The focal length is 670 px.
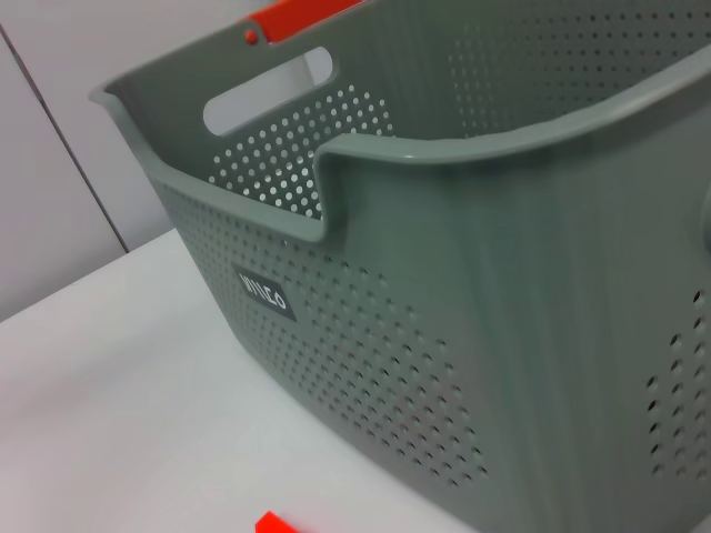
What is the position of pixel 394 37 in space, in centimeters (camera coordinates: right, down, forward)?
(2.4, -17.6, 50.9)

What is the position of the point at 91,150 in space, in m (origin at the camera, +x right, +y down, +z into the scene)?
(-0.271, -0.121, 0.681)

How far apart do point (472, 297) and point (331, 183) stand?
0.052 m

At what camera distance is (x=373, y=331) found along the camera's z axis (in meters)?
0.246

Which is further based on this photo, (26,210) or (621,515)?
(26,210)

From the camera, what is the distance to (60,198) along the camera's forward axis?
2.221 feet

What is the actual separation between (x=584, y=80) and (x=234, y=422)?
0.303m

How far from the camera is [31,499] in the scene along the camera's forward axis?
0.410 m

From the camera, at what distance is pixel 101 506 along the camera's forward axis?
38.5 cm

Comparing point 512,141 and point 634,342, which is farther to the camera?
point 634,342

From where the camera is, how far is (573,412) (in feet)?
0.674

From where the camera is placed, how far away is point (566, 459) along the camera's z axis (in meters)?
0.216

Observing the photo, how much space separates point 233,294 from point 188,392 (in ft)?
0.370

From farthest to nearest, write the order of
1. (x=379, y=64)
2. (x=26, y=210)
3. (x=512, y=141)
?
1. (x=26, y=210)
2. (x=379, y=64)
3. (x=512, y=141)

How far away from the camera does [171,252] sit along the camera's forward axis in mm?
663

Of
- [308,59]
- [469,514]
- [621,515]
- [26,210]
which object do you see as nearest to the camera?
[621,515]

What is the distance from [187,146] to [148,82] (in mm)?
47

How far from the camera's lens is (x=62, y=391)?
504 millimetres

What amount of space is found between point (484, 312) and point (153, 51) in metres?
0.600

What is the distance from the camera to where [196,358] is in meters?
0.484

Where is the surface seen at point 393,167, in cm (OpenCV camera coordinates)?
(0.8, -2.7, 17.4)

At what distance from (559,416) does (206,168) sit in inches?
12.86

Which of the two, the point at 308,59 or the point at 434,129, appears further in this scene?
the point at 308,59
